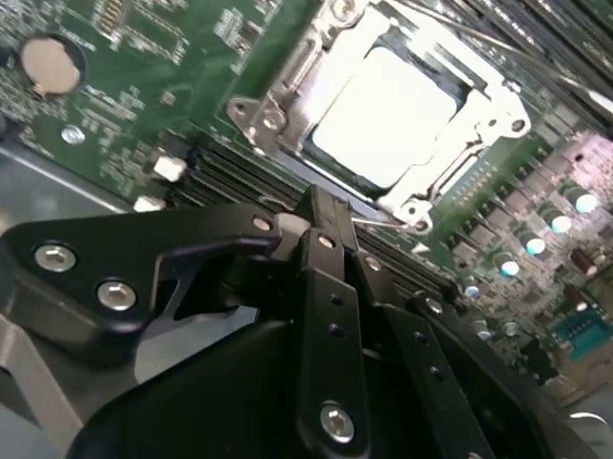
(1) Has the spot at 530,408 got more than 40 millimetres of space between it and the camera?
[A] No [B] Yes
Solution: B
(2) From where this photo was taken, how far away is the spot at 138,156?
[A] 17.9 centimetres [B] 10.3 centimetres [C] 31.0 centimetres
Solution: A
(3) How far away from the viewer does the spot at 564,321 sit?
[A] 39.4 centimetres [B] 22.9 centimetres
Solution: B
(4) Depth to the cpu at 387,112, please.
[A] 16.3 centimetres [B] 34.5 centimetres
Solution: A
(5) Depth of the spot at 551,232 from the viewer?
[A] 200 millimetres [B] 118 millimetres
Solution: A
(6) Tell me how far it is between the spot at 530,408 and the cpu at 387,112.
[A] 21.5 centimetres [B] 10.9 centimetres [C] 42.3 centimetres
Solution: B
